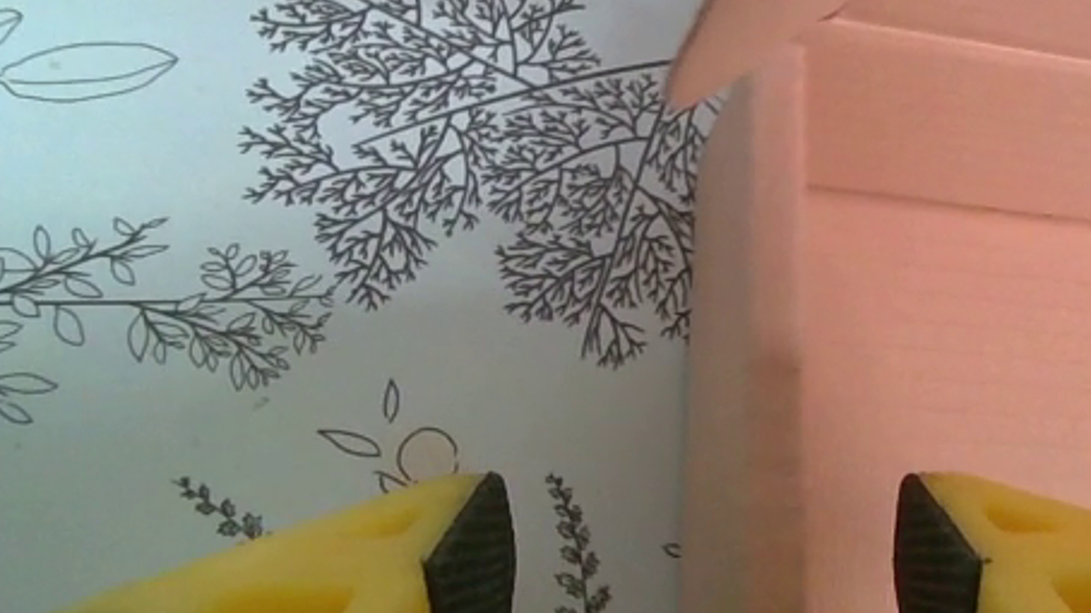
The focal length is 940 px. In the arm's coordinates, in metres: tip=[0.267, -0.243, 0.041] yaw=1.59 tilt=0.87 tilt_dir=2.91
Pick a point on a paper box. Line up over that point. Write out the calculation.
Paper box: at (1075, 15)
Spot straight below the gripper: (641, 524)
Error right in the picture: about 0.035 m
Error up in the picture: about 0.049 m
Picture right, in the arm's axes = (cos(yaw), sin(yaw)) = (cos(1.59), sin(1.59)) = (-0.019, 1.000)
Picture up, in the arm's axes = (-sin(yaw), cos(yaw)) = (-1.000, -0.019)
Move = error right * picture right + error up * picture up = 0.035 * (-0.019, 1.000) + 0.049 * (-1.000, -0.019) = (-0.050, 0.034) m
Target = tip + move = (0.267, -0.243) + (-0.050, 0.034) = (0.217, -0.209) m
Distance to move = sqrt((-0.050)^2 + 0.034^2) = 0.060 m
Lined up to begin with (within 0.02 m)? 0.060 >= 0.02, so no
